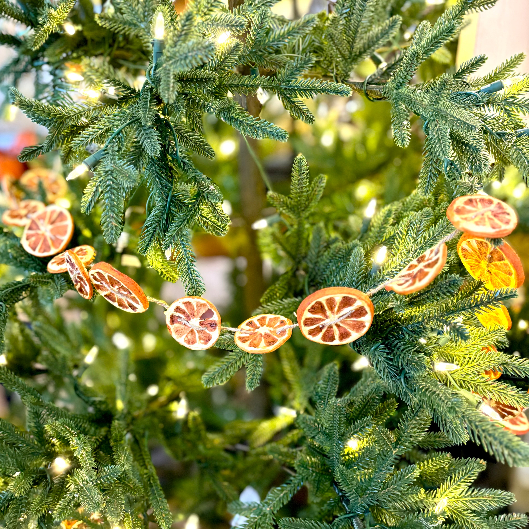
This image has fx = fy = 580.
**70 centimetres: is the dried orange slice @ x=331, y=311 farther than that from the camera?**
No.

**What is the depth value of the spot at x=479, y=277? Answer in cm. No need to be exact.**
49 centimetres.

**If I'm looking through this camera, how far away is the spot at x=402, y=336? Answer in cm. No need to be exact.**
50 centimetres.

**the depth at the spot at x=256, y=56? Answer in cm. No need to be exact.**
51 centimetres.

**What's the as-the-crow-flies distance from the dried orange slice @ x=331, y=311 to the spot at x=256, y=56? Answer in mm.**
232 millimetres.

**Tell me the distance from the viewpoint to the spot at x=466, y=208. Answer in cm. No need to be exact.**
45 centimetres.

